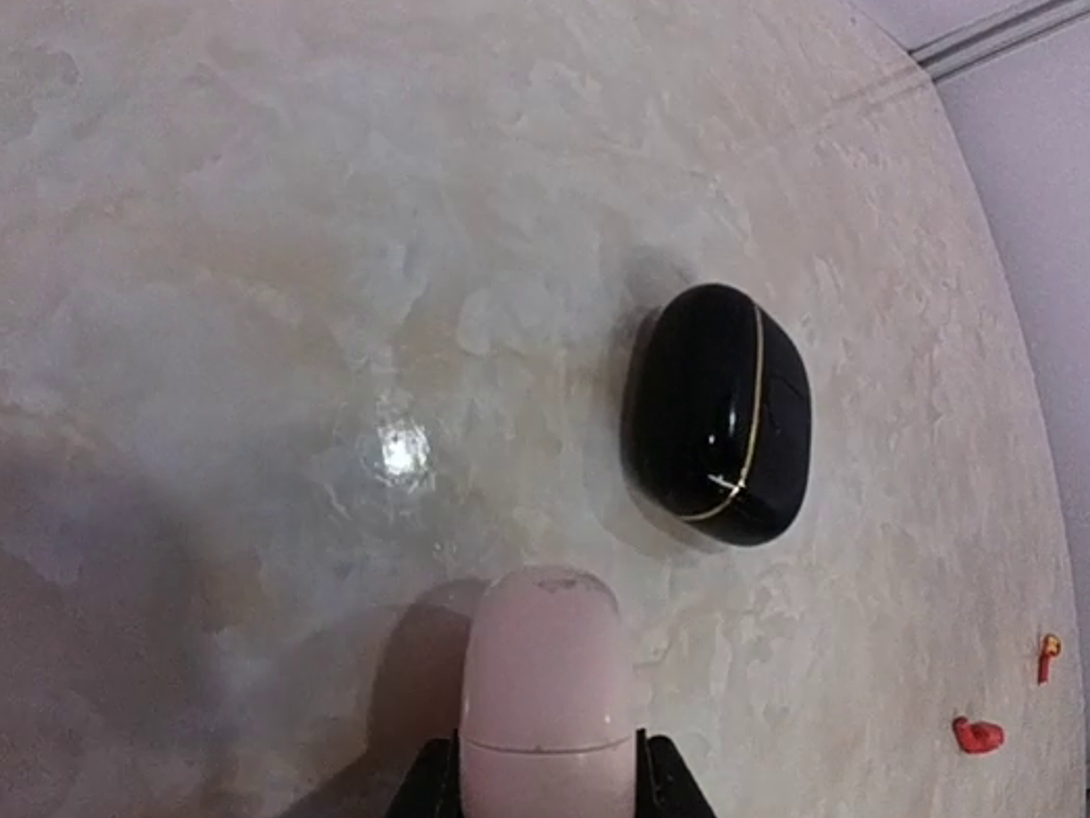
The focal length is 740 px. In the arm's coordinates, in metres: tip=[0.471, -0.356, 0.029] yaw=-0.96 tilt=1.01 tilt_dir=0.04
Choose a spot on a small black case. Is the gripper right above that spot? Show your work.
Small black case: at (720, 388)
Where the gripper would land: (467, 756)
Gap right in the image ≈ 0.044 m
Gap up in the image ≈ 0.066 m
Image right, in the arm's axes = (cos(yaw), sin(yaw)) = (cos(-0.96), sin(-0.96)) = (0.574, -0.819)
Image up, in the arm's axes = (-sin(yaw), cos(yaw)) = (0.819, 0.574)
Move = gap right * image right + gap up * image up = 0.044 * (0.574, -0.819) + 0.066 * (0.819, 0.574) = (0.079, 0.002) m
Goal = tip + move = (0.471, -0.356) + (0.079, 0.002) = (0.550, -0.354) m
Length of the move = sqrt(0.079^2 + 0.002^2) = 0.079 m
Lined up (within 0.02 m)? 0.079 >= 0.02, so no
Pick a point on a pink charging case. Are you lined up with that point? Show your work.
Pink charging case: at (543, 731)
Where the gripper would land: (467, 756)
Gap right in the image ≈ -0.019 m, after correcting for the viewing angle (in raw pixels, the point is right of the landing spot)
Gap up in the image ≈ 0.008 m
Image right, in the arm's axes = (cos(yaw), sin(yaw)) = (cos(-0.96), sin(-0.96)) = (0.574, -0.819)
Image up, in the arm's axes = (-sin(yaw), cos(yaw)) = (0.819, 0.574)
Move = gap right * image right + gap up * image up = -0.019 * (0.574, -0.819) + 0.008 * (0.819, 0.574) = (-0.004, 0.020) m
Goal = tip + move = (0.471, -0.356) + (-0.004, 0.020) = (0.467, -0.336) m
Length of the move = sqrt((-0.004)^2 + 0.020^2) = 0.02040 m
Lined up (within 0.02 m)? 0.02040 >= 0.02, so no
